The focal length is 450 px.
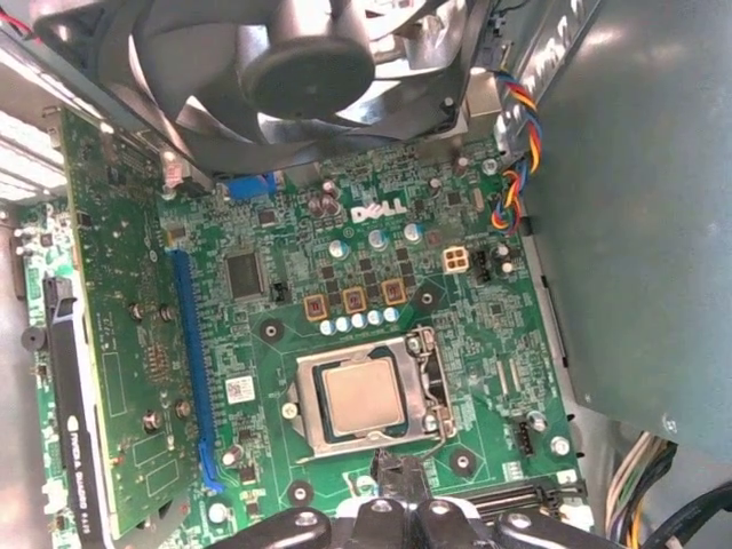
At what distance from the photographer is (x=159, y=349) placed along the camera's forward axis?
7.16 inches

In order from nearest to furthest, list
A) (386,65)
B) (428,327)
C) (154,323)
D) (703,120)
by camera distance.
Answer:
(703,120)
(386,65)
(154,323)
(428,327)

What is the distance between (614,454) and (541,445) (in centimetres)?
3.8

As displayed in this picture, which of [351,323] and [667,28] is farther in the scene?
[351,323]

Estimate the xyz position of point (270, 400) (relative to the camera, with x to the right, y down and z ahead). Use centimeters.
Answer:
(-4.5, 5.6, 21.1)

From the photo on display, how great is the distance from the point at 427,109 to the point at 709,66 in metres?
0.081

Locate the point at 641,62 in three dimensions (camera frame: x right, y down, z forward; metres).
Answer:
(0.070, -0.056, 0.115)

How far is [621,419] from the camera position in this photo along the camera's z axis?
0.170 m

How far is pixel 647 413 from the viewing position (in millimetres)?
149

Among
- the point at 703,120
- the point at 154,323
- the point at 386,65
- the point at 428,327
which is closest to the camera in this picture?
the point at 703,120

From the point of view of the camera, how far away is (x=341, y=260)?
0.217 m

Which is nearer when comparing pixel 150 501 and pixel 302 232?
pixel 150 501

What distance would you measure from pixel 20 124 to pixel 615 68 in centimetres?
20.0

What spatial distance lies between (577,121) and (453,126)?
42mm

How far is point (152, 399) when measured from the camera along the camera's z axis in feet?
0.558

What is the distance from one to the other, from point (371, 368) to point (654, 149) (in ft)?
0.446

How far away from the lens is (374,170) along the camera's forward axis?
221 millimetres

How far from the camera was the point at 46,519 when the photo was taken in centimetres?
20.9

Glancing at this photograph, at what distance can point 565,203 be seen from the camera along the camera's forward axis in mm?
179

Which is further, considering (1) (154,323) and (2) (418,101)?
(1) (154,323)

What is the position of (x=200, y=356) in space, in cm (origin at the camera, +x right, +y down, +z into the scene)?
(-7.8, 3.6, 21.3)

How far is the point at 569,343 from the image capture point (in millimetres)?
208

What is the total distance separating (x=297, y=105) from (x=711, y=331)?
12.4 centimetres
